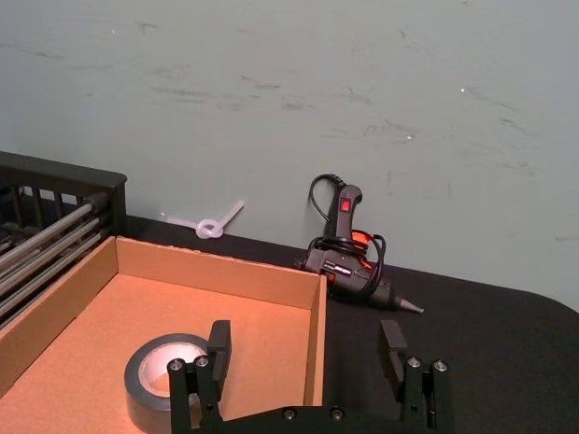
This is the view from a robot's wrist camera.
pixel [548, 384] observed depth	296 millimetres.
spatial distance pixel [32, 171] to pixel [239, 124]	198 millimetres.
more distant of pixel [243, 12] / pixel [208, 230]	Pixel [208, 230].
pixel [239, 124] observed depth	383 millimetres.
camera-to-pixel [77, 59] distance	386 millimetres.
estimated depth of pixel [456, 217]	382 millimetres.
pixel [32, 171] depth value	336 millimetres.
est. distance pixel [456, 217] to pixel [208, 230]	277 millimetres.
